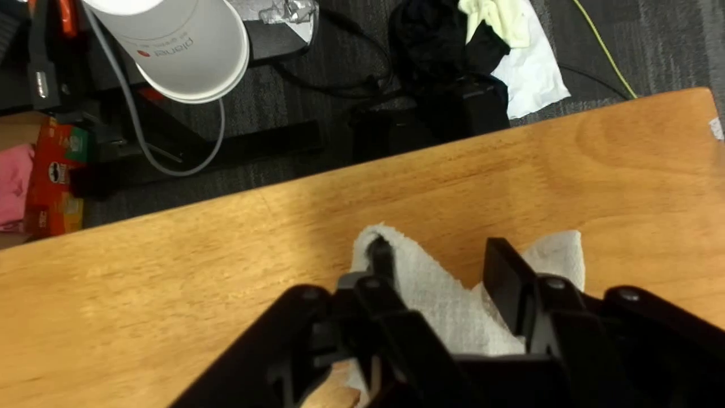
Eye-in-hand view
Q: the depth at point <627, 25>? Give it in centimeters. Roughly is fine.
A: Looks like 115 centimeters.
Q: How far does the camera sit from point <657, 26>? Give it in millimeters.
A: It's 1158 millimeters away.
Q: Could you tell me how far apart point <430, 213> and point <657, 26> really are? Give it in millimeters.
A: Around 1318 millimeters, point to point.
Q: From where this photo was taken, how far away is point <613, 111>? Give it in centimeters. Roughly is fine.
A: The camera is 23 centimeters from point <613, 111>.
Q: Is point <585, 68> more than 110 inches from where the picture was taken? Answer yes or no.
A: No.
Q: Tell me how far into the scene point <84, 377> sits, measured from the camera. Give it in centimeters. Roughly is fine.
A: That's 21 centimeters.
